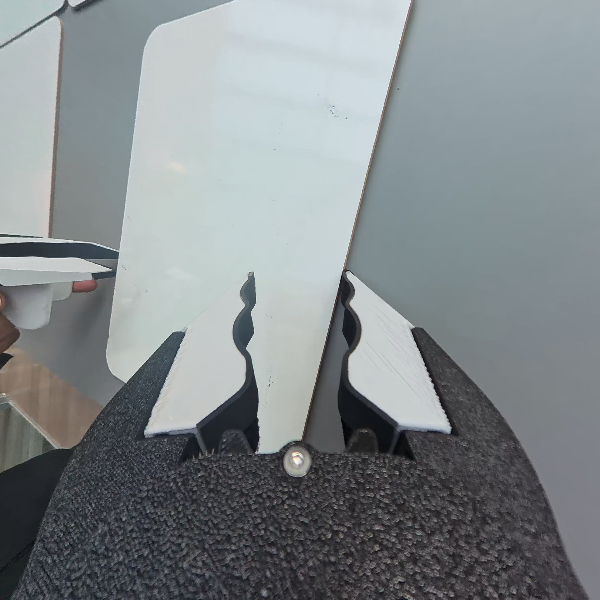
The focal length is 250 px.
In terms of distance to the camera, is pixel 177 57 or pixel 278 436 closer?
pixel 278 436

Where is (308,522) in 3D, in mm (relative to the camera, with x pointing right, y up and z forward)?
(2, -39, 44)

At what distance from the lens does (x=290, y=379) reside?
0.173 m

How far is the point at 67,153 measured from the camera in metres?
0.298

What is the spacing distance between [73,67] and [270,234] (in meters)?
0.341

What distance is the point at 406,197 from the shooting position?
137 mm

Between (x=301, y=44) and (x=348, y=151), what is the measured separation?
8.1 centimetres

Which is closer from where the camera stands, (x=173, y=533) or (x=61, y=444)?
(x=173, y=533)

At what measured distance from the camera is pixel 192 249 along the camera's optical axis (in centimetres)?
21.0

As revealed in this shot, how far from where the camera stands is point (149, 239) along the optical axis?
23.5cm

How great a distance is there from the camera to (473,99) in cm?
12.2

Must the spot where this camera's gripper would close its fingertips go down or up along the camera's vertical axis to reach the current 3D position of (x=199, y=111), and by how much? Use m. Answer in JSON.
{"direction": "up", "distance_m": 0.137}

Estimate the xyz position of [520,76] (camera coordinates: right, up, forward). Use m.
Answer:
(0.100, 0.101, 0.114)

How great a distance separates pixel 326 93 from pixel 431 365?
0.168m

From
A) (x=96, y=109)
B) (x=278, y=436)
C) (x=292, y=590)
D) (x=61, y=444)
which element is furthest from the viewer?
(x=61, y=444)

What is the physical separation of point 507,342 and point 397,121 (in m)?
0.128

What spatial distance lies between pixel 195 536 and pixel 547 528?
63 mm

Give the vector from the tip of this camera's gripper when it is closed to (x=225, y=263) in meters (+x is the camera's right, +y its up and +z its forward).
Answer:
(-0.057, 0.014, 0.042)

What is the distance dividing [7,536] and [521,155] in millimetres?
523

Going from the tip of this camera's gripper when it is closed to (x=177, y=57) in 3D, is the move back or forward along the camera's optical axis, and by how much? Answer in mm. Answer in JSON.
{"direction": "forward", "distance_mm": 58}

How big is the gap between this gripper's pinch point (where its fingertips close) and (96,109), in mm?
310

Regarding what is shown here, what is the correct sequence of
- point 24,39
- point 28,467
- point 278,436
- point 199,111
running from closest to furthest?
point 278,436 → point 199,111 → point 28,467 → point 24,39

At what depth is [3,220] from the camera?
15.42 inches

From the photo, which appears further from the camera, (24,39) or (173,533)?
(24,39)

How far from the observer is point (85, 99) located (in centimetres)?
27.7

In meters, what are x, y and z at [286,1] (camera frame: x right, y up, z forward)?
(-0.009, 0.195, 0.165)

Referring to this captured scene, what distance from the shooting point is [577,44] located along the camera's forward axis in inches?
4.17
